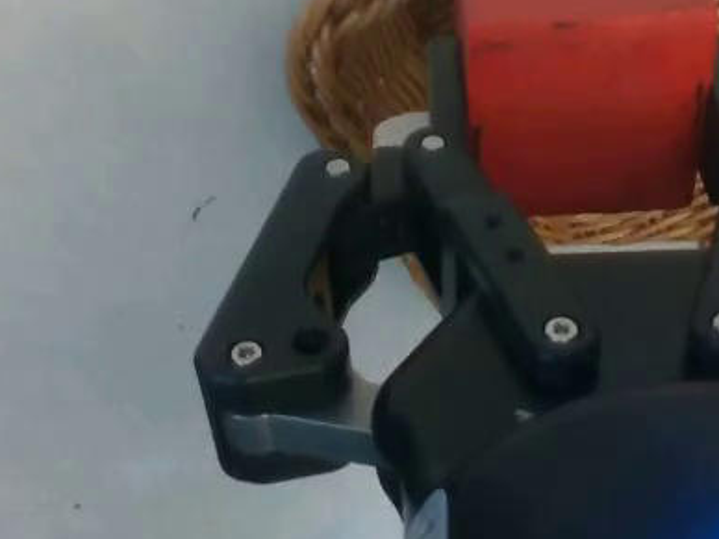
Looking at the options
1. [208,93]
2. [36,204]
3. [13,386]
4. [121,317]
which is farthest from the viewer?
[13,386]

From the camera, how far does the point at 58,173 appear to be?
17.04 inches

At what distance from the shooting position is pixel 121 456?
1.807 feet

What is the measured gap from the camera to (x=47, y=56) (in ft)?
1.304

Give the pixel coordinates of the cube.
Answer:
(586, 54)

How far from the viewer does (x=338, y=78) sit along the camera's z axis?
12.60 inches

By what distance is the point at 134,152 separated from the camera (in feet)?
1.390

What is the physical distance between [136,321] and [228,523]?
0.147m

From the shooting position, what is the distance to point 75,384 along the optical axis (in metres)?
0.516

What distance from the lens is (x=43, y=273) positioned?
1.540 ft

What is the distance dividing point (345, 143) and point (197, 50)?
9.0cm

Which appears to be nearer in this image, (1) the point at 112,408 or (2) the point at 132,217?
(2) the point at 132,217

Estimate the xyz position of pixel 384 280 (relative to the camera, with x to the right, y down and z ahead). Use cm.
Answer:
(1.0, 0.5, 45.7)

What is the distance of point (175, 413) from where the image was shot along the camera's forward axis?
0.527 meters

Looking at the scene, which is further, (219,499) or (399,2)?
(219,499)

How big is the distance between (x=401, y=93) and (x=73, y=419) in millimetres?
262

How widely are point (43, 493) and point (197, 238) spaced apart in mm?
196

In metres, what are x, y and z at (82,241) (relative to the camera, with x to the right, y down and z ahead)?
(-0.109, -0.011, 0.456)
